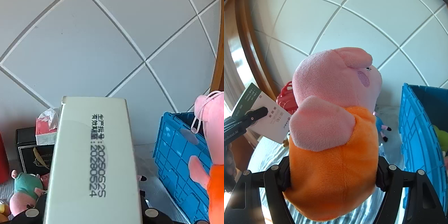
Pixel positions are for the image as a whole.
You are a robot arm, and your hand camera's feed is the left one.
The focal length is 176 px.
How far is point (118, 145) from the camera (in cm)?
9.8
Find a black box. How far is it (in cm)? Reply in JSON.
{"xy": [33, 155], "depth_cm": 61.0}
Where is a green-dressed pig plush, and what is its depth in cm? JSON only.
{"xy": [25, 190], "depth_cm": 49.2}
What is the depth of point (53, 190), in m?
0.08
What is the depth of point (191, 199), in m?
0.45
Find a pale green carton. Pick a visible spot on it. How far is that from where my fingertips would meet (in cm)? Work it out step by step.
Where the fingertips would meet: pixel (89, 181), depth ≈ 13.1 cm
Pale green carton: pixel (92, 176), depth ≈ 8.5 cm
Forward = object depth - fingertip depth = 8.5 - 13.1 = -4.6 cm
Right of the fingertips ≈ 0.1 cm
Down from the fingertips ≈ -1.5 cm
Straight-line distance = √(forward² + right² + down²) = √((-4.6)² + 0.1² + (-1.5)²) = 4.8 cm
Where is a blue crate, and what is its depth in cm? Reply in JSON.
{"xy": [179, 159], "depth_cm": 49.9}
